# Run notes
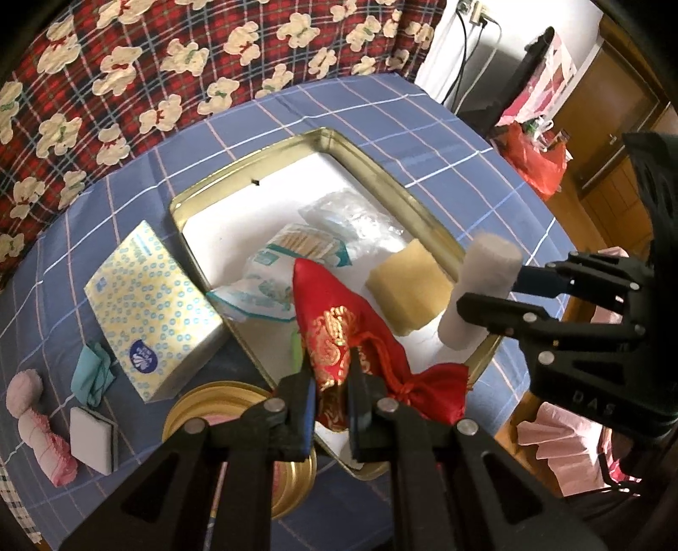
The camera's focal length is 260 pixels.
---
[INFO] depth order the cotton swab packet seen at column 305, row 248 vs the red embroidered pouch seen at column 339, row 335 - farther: the cotton swab packet
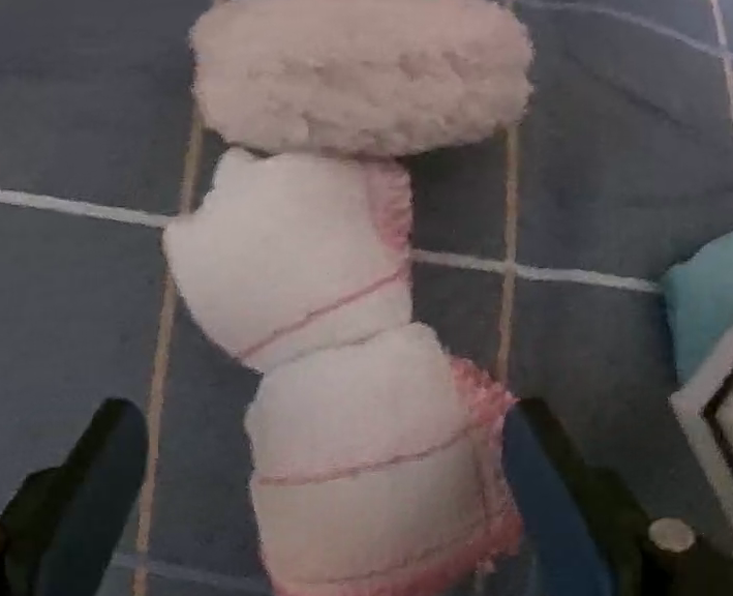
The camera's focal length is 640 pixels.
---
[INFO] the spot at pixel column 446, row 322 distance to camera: 6 inches
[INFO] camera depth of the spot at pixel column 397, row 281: 5 inches
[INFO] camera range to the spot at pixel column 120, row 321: 6 inches
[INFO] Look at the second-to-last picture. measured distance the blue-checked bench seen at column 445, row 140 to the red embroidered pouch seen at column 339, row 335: 16 inches
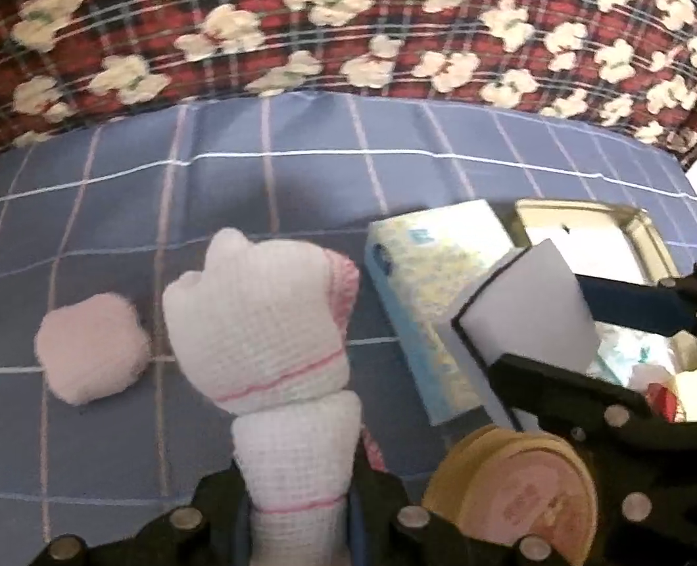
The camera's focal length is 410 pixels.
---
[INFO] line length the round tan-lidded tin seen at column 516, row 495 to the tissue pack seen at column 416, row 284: 5 inches
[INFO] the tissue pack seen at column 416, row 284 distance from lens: 9 inches
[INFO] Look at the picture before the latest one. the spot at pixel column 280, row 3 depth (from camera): 4 inches
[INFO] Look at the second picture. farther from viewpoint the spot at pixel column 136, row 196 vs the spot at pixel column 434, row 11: the spot at pixel column 136, row 196
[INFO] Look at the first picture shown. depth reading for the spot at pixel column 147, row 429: 7 inches
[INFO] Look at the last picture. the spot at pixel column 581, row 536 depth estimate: 7 inches
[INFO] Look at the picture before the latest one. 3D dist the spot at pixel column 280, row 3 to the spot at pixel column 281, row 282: 2 inches
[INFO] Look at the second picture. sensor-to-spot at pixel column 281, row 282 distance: 5 inches
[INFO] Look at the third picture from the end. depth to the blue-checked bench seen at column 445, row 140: 14 inches
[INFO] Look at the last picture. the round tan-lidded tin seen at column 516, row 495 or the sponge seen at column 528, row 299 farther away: the round tan-lidded tin
